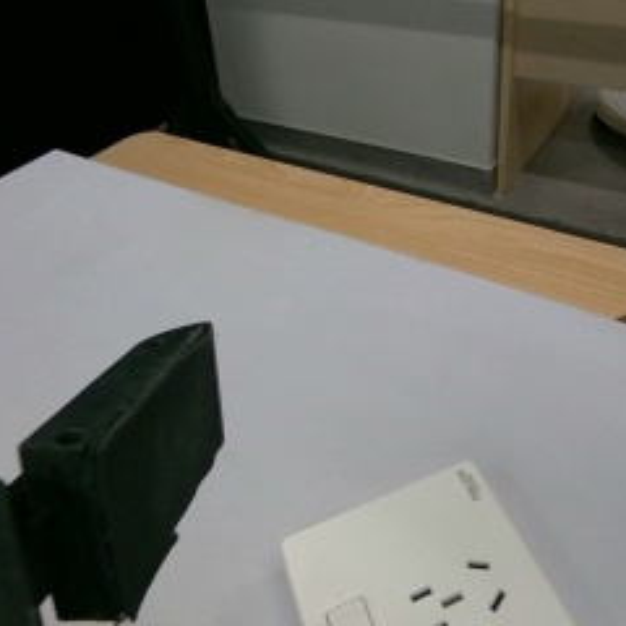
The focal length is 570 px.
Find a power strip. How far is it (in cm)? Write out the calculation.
Pixel: (416, 562)
Opposite edges: (285, 543), (522, 543)
Size in pixels = 522 - 285 = 237 px
Actual size ≈ 9.0 cm
Distance = focal length * actual size / size in pixels = 570 * 9.0 / 237 = 21.6 cm
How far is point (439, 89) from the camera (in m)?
1.463
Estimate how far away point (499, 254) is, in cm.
41.0
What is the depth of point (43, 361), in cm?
33.4
